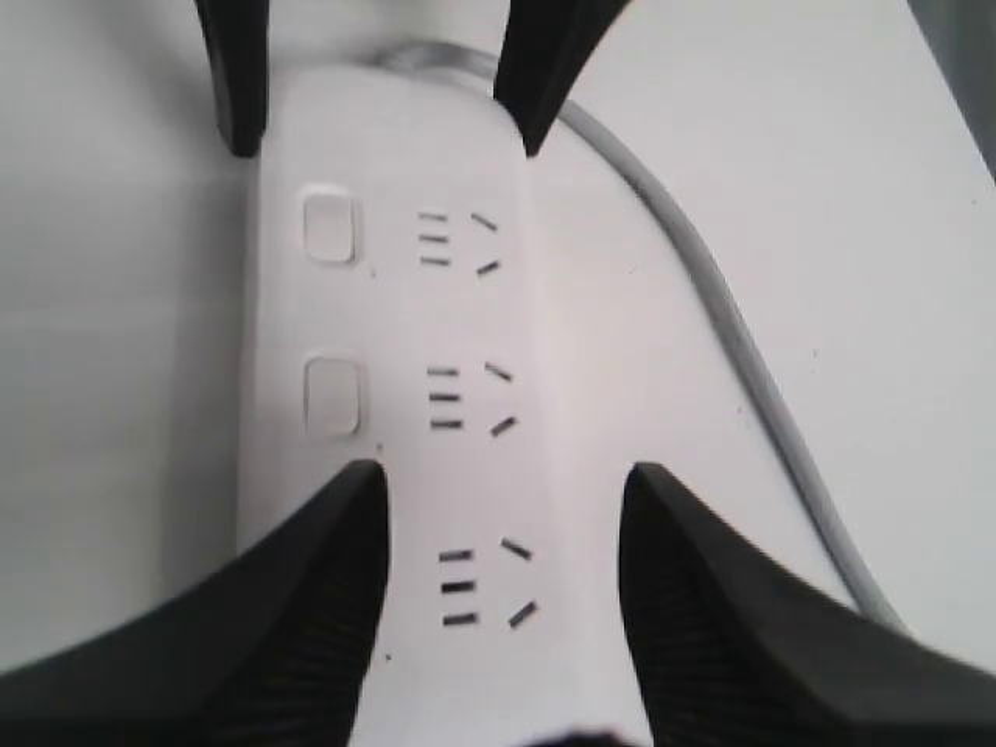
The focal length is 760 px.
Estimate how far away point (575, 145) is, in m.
0.263
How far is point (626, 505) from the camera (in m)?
0.114
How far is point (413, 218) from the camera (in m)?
0.192
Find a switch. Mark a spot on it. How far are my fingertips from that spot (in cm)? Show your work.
Where the fingertips would meet: at (507, 556), depth ≈ 12.0 cm
Switch: at (330, 380), depth ≈ 16.8 cm
Ahead = object depth - fingertip depth = 16.8 - 12.0 = 4.8 cm
Right of the fingertips ≈ -3.8 cm
Down from the fingertips ≈ -2.5 cm
Total distance = sqrt(ahead^2 + right^2 + down^2) = sqrt(4.8^2 + (-3.8)^2 + (-2.5)^2) = 6.6 cm
